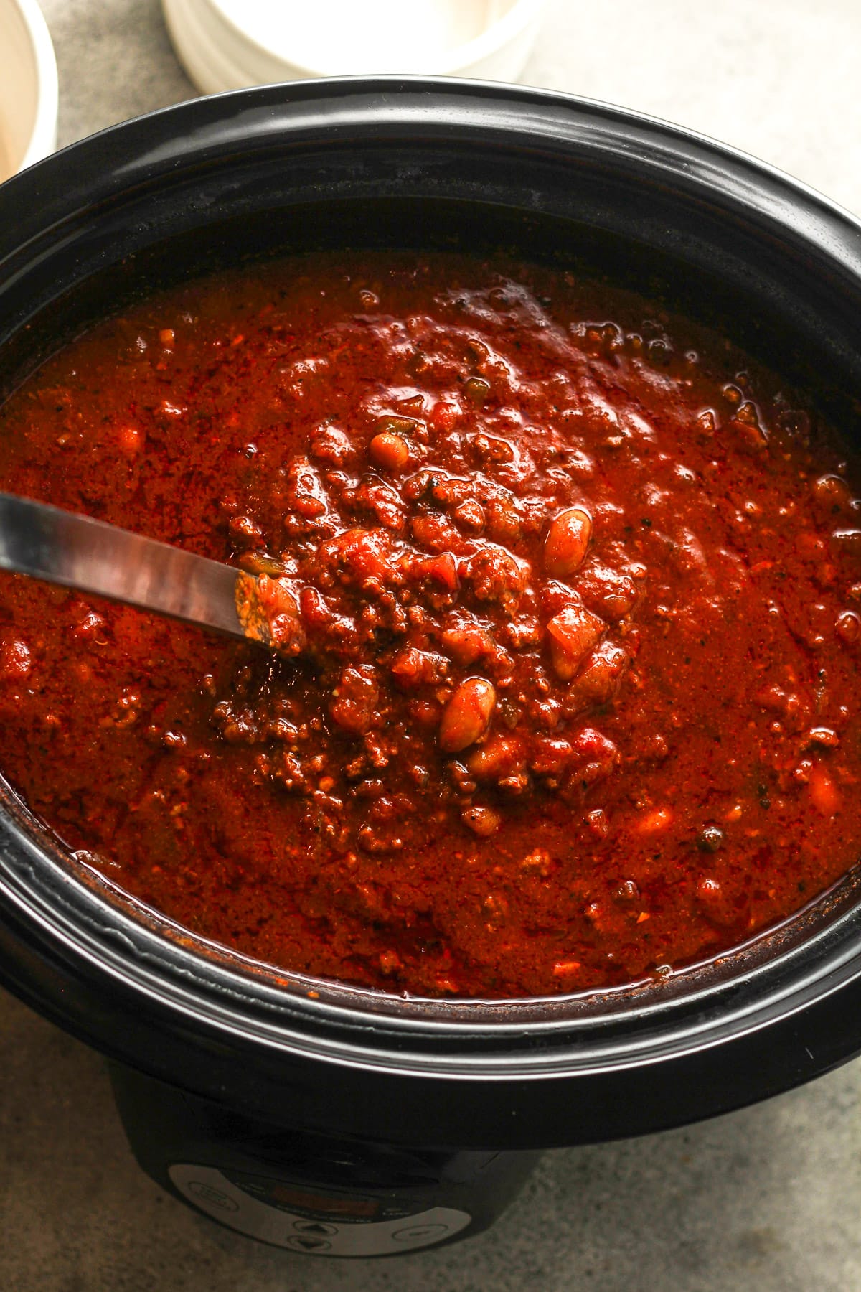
Please verify whether the lens is less than 100 centimeters from the slow cooker base at x=311, y=1176.
[A] No
[B] Yes
Answer: B
Let me know whether the slow cooker control panel at x=313, y=1216 is farther from the camera than 120 centimeters.
[A] No
[B] Yes
Answer: A
depth from camera for the point at x=228, y=1031
[A] 28.9 centimeters
[B] 41.4 centimeters
[C] 59.2 centimeters
Answer: C
From the slow cooker control panel at x=313, y=1216, how far is the slow cooker base at x=311, y=1176?
[A] 13.7 centimeters
[B] 4.7 centimeters
[C] 8.0 centimeters
[D] 23.5 centimeters
Answer: B
How far is the point at x=41, y=770 from where the picture was taken?
[A] 65.5 centimeters
[B] 19.1 centimeters
[C] 121.3 centimeters
[D] 35.3 centimeters
Answer: A
What is the distance between the camera and the point at x=1, y=696?
[A] 134.0 centimeters
[B] 65.6 centimeters
[C] 273.8 centimeters
Answer: B
What is the depth value of the point at x=109, y=206?
[A] 302.2 centimeters
[B] 63.8 centimeters
[C] 29.3 centimeters
[D] 138.8 centimeters
Answer: B
